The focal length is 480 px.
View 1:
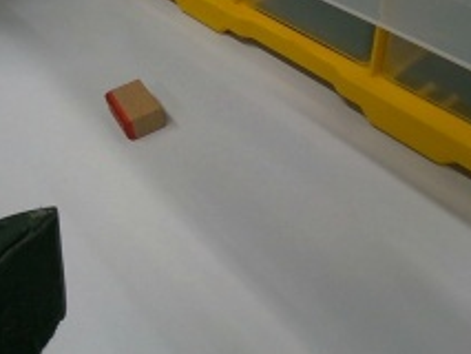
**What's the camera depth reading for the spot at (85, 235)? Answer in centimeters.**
25.3 centimetres

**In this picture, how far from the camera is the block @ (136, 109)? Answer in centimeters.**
29.4 centimetres

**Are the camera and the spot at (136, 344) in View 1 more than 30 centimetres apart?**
no

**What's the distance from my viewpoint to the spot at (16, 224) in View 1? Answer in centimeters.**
8.0 centimetres

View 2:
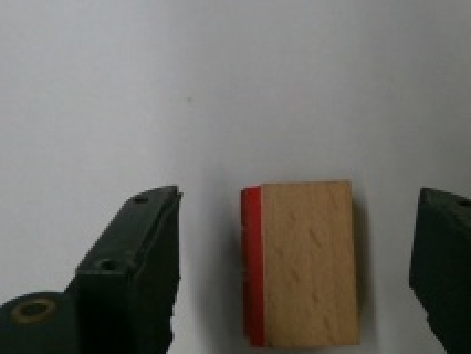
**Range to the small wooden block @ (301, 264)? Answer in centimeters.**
10.5 centimetres

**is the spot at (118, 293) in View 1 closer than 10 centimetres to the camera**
no

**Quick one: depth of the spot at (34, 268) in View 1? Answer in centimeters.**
7.8 centimetres

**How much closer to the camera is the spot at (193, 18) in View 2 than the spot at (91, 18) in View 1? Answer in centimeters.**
26.2 centimetres

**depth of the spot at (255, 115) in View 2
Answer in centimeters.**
12.7 centimetres

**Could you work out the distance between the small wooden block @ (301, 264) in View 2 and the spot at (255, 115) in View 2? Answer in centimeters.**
4.3 centimetres

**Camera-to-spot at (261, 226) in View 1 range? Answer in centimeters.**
24.9 centimetres

